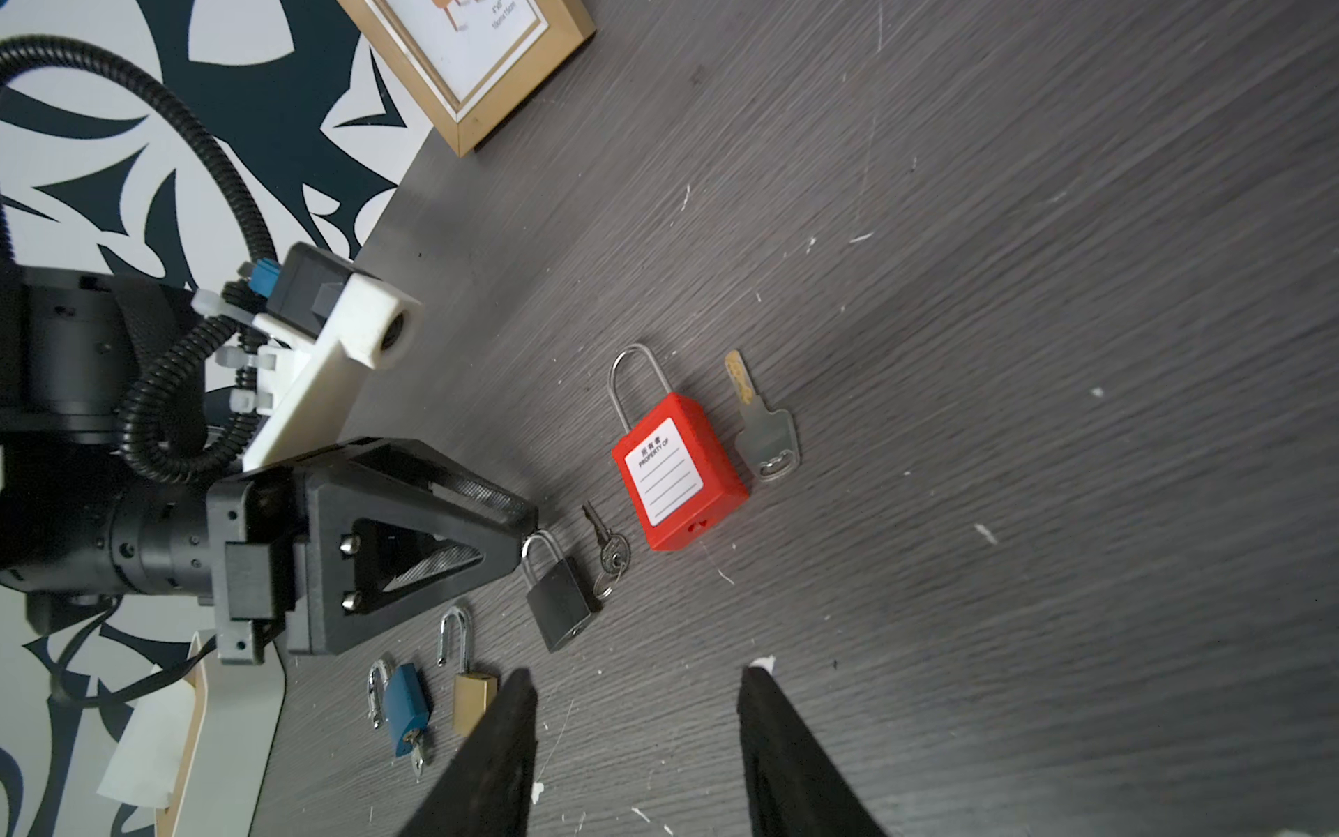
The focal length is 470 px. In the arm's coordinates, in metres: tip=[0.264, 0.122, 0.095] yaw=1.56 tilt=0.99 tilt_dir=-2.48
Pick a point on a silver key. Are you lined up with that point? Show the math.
Silver key: pixel (764, 443)
Going straight down, the gripper lands at: (811, 634)
Offset right in the picture ≈ -0.010 m
Offset up in the picture ≈ 0.061 m
Picture right, in the arm's axes = (cos(yaw), sin(yaw)) = (cos(1.56), sin(1.56)) = (0.011, 1.000)
Picture up, in the arm's axes = (-sin(yaw), cos(yaw)) = (-1.000, 0.011)
Move = offset right × picture right + offset up × picture up = -0.010 × (0.011, 1.000) + 0.061 × (-1.000, 0.011) = (-0.061, -0.009) m
Target = tip + move = (0.264, 0.122) + (-0.061, -0.009) = (0.203, 0.113) m
Distance to move = √((-0.061)² + (-0.009)²) = 0.062 m
Lined up (within 0.02 m)? 0.062 ≥ 0.02, so no
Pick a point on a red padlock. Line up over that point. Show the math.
Red padlock: pixel (681, 478)
Going straight down, the gripper lands at: (811, 634)
Offset right in the picture ≈ -0.035 m
Offset up in the picture ≈ 0.050 m
Picture right, in the arm's axes = (cos(yaw), sin(yaw)) = (cos(1.56), sin(1.56)) = (0.011, 1.000)
Picture up, in the arm's axes = (-sin(yaw), cos(yaw)) = (-1.000, 0.011)
Move = offset right × picture right + offset up × picture up = -0.035 × (0.011, 1.000) + 0.050 × (-1.000, 0.011) = (-0.050, -0.034) m
Target = tip + move = (0.264, 0.122) + (-0.050, -0.034) = (0.214, 0.088) m
Distance to move = √((-0.050)² + (-0.034)²) = 0.060 m
Lined up before the move (within 0.02 m)? 0.060 ≥ 0.02, so no
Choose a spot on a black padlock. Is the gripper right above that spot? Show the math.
Black padlock: pixel (560, 600)
Going straight down, the gripper lands at: (811, 634)
Offset right in the picture ≈ -0.110 m
Offset up in the picture ≈ 0.005 m
Picture right, in the arm's axes = (cos(yaw), sin(yaw)) = (cos(1.56), sin(1.56)) = (0.011, 1.000)
Picture up, in the arm's axes = (-sin(yaw), cos(yaw)) = (-1.000, 0.011)
Move = offset right × picture right + offset up × picture up = -0.110 × (0.011, 1.000) + 0.005 × (-1.000, 0.011) = (-0.006, -0.110) m
Target = tip + move = (0.264, 0.122) + (-0.006, -0.110) = (0.258, 0.012) m
Distance to move = √((-0.006)² + (-0.110)²) = 0.110 m
Lined up (within 0.02 m)? 0.110 ≥ 0.02, so no
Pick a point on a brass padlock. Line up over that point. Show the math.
Brass padlock: pixel (476, 687)
Going straight down, the gripper lands at: (811, 634)
Offset right in the picture ≈ -0.180 m
Offset up in the picture ≈ -0.040 m
Picture right, in the arm's axes = (cos(yaw), sin(yaw)) = (cos(1.56), sin(1.56)) = (0.011, 1.000)
Picture up, in the arm's axes = (-sin(yaw), cos(yaw)) = (-1.000, 0.011)
Move = offset right × picture right + offset up × picture up = -0.180 × (0.011, 1.000) + (-0.040) × (-1.000, 0.011) = (0.038, -0.180) m
Target = tip + move = (0.264, 0.122) + (0.038, -0.180) = (0.302, -0.058) m
Distance to move = √(0.038² + (-0.180)²) = 0.184 m
Lined up before the move (within 0.02 m)? 0.184 ≥ 0.02, so no
